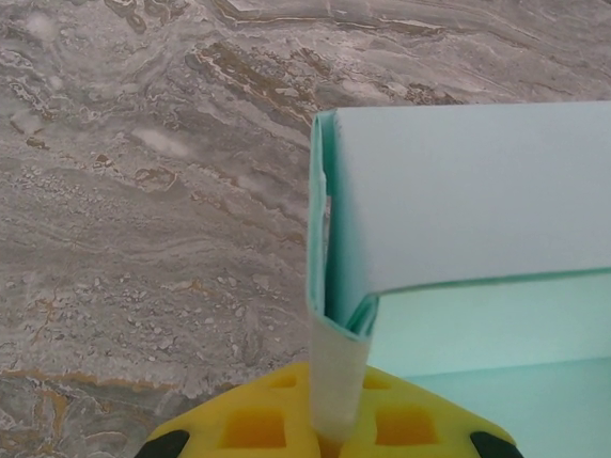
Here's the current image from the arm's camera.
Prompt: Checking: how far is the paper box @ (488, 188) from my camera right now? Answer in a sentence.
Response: It's about 2.3 inches away.

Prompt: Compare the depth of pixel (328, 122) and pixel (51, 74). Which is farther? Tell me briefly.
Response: Farther: pixel (51, 74)

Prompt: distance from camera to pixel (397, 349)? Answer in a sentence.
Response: I'd estimate 4.8 inches.

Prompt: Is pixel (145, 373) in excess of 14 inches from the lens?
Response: No

